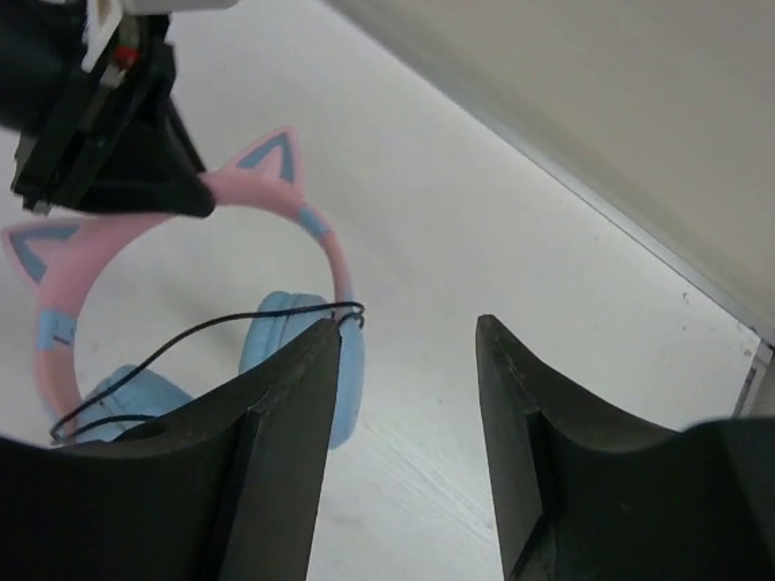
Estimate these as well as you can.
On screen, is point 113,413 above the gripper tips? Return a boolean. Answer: false
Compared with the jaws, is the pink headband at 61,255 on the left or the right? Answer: left
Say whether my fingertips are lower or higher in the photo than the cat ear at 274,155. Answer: lower
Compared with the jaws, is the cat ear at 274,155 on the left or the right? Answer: left
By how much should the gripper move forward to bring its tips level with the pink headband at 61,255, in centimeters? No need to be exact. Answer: about 11 centimeters
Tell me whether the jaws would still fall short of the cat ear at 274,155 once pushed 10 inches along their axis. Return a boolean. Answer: false
